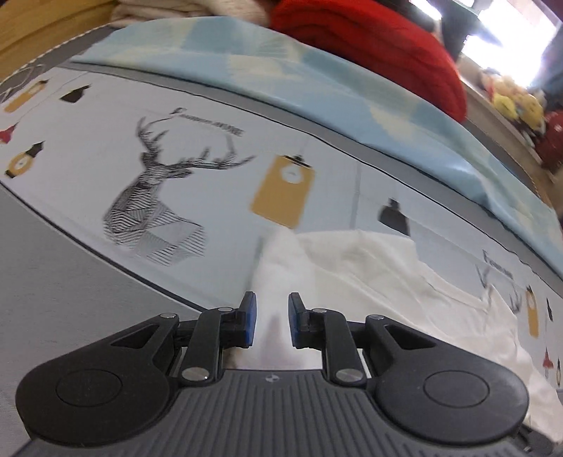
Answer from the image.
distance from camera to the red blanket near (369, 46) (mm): 450
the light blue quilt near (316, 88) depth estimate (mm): 450
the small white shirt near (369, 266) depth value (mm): 281
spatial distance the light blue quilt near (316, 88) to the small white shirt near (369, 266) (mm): 366
